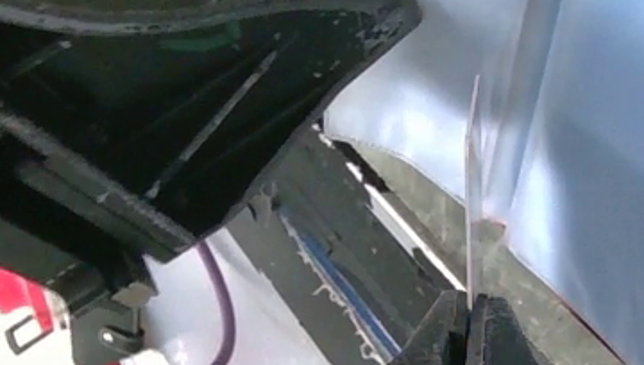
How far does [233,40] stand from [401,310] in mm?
152

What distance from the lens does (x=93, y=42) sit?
0.157 metres

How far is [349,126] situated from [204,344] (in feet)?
1.344

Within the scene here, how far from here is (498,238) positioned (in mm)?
224

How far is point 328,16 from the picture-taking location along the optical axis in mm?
178

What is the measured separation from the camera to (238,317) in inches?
19.35

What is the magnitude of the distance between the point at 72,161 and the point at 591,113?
10.5 centimetres

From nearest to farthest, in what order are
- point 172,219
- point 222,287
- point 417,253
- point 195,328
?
point 172,219 < point 417,253 < point 222,287 < point 195,328

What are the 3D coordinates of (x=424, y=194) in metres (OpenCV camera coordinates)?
(0.034, 0.004, 0.257)

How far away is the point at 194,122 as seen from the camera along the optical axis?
18.2 centimetres

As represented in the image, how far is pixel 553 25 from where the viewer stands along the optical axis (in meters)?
0.167

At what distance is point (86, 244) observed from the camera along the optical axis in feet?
0.594

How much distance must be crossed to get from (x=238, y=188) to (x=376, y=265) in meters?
0.119

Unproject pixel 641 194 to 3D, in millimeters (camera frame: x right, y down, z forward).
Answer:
(67, 2, 155)

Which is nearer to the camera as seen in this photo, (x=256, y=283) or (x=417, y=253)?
(x=417, y=253)

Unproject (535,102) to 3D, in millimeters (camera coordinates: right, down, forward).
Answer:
(50, -19, 179)

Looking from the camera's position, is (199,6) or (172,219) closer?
(199,6)

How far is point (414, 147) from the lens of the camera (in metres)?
0.221

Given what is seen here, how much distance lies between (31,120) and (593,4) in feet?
0.359

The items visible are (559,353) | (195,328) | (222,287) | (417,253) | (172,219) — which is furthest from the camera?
(195,328)

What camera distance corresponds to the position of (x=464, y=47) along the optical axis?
0.189 m

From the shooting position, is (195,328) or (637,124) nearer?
(637,124)

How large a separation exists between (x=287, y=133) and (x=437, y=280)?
94 mm
